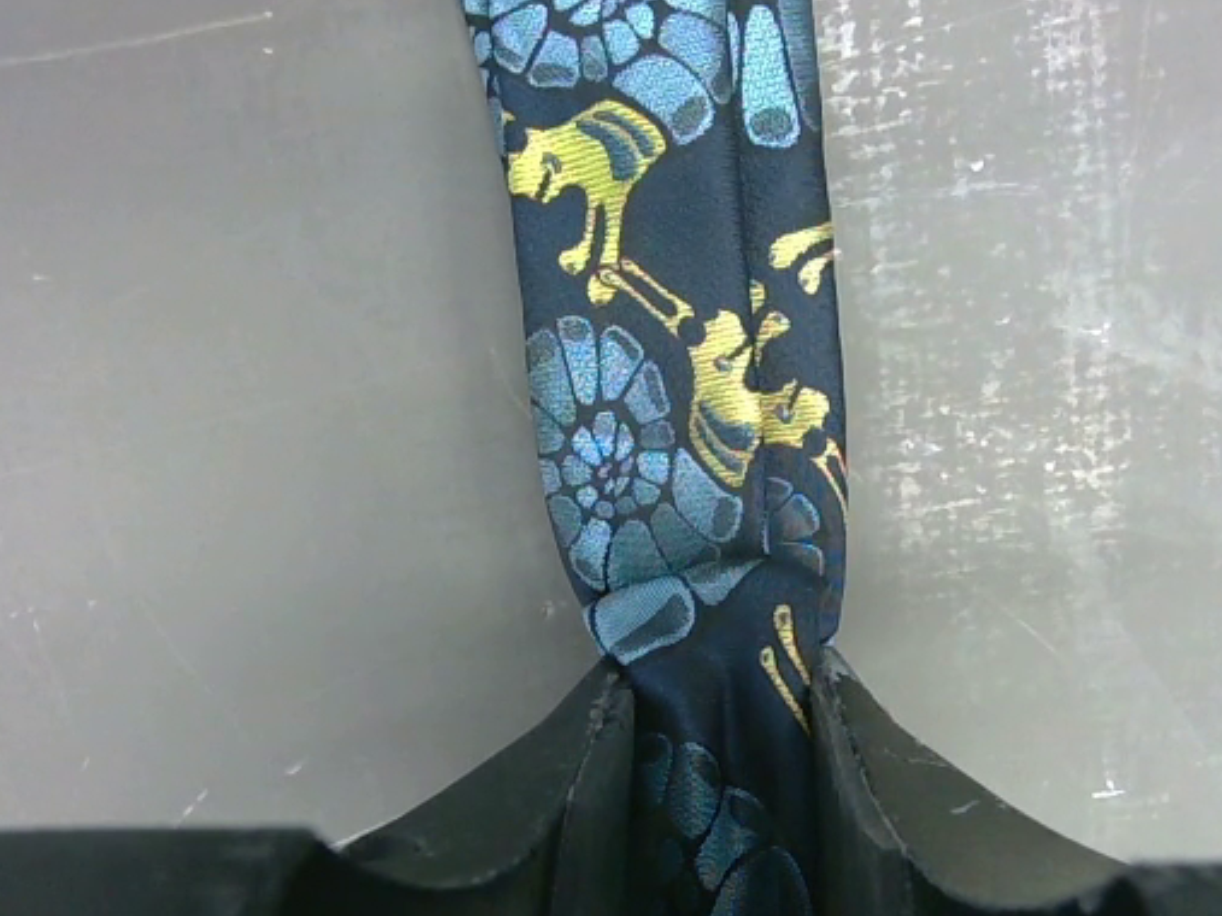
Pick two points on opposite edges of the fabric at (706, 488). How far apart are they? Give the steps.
Physical size ≈ 4.3 cm
Edge pixels: (547, 503), (844, 476)
Apparent size = sqrt((844 - 547)^2 + (503 - 476)^2) = 298 px
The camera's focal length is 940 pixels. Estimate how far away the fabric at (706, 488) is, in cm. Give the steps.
Depth = focal length * physical size / apparent size = 940 * 4.3 / 298 = 13.6 cm
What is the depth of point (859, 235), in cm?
13.9
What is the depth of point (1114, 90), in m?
0.133
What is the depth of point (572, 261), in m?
0.130
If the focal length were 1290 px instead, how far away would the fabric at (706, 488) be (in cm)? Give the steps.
Depth = focal length * physical size / apparent size = 1290 * 4.3 / 298 = 18.6 cm
